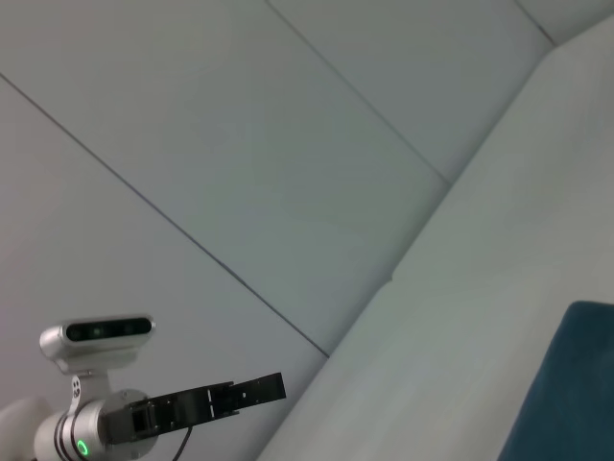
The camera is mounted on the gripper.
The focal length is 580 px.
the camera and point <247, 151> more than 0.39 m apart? Yes
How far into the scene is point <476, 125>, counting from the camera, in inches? About 41.3 in
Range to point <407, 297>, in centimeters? About 82.3 cm
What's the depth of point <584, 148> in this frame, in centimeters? About 72.3 cm
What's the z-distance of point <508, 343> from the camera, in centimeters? About 55.5 cm
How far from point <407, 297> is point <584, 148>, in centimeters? About 29.8 cm
